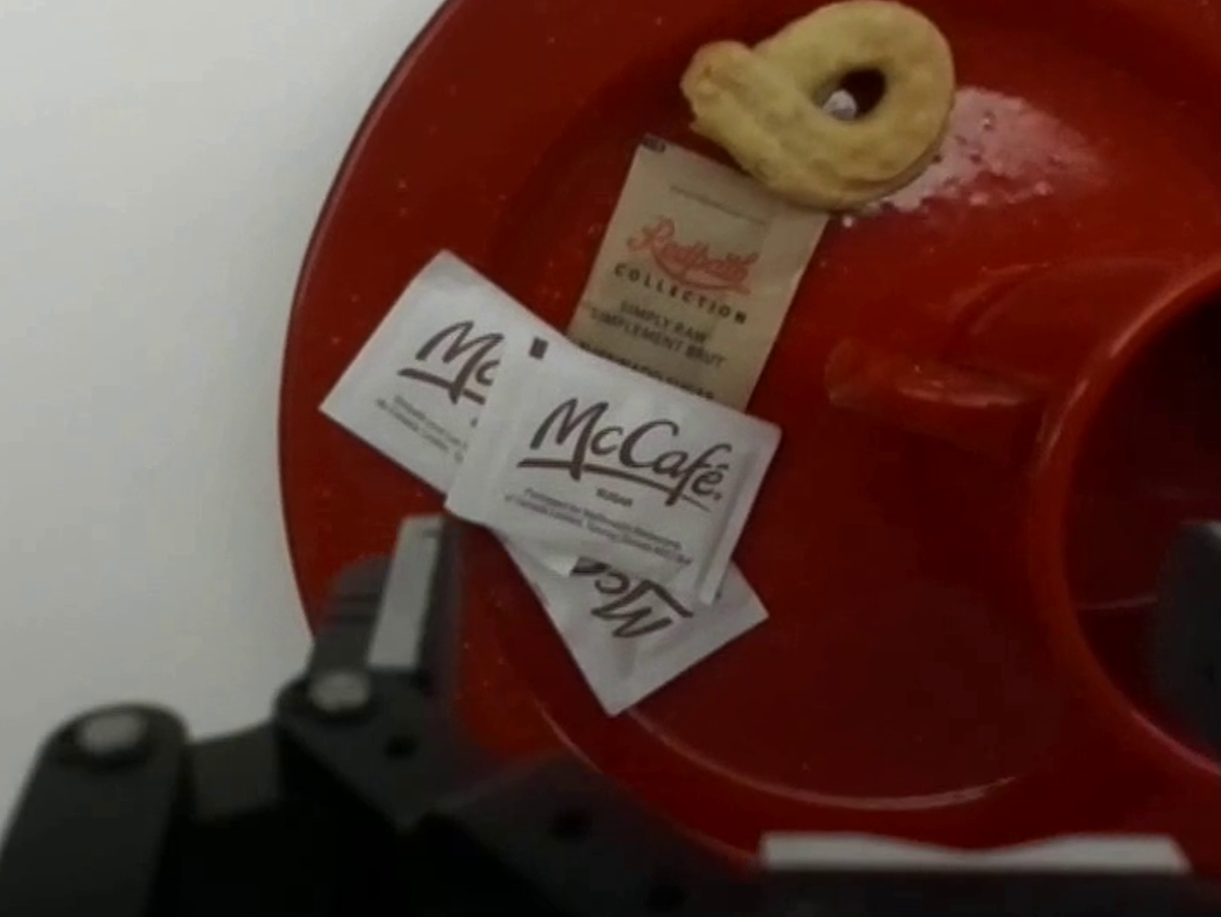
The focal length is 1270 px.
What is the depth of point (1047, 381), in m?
0.220
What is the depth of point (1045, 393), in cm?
21.6
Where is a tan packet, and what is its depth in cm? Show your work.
Location: (711, 243)
Endpoints: (651, 374), (738, 172)
Apparent size = √((738 - 651)² + (374 - 172)²) = 220 px
Physical size ≈ 4.8 cm
Depth = focal length × physical size / apparent size = 1270 × 4.8 / 220 = 27.7 cm
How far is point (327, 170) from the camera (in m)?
0.278
